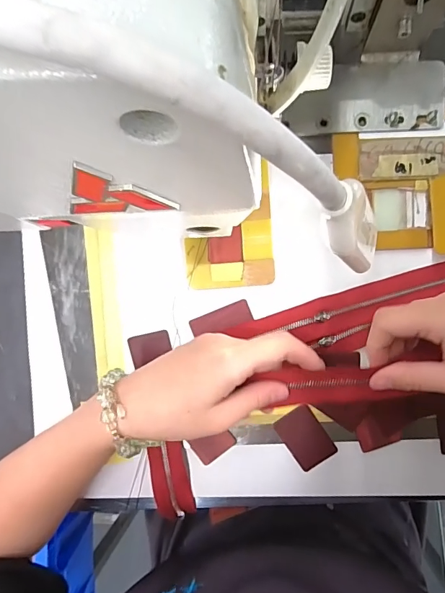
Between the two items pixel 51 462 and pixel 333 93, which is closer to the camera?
pixel 51 462

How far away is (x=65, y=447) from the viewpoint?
27.9cm

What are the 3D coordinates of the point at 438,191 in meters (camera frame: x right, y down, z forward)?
(0.171, -0.082, 0.319)

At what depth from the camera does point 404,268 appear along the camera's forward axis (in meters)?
0.33

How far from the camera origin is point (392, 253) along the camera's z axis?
1.098 ft

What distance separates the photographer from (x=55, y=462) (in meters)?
0.28

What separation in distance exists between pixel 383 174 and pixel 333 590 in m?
0.31

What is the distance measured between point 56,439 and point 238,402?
0.423ft

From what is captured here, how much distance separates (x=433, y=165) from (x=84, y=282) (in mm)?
300

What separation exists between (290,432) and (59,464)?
7.05 inches

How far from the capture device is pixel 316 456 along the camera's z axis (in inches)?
13.07

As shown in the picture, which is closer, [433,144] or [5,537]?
[5,537]

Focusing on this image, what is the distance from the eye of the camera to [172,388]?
256 mm

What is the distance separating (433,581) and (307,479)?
2.985 feet

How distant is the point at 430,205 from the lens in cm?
32.3

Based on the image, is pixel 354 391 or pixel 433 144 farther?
pixel 433 144

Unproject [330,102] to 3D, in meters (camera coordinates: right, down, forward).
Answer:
(0.086, -0.149, 0.331)

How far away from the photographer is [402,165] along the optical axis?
326 mm

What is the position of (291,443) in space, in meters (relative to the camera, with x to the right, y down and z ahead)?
(0.060, 0.128, 0.335)

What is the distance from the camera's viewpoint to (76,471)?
285 mm

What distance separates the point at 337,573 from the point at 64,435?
0.22 m
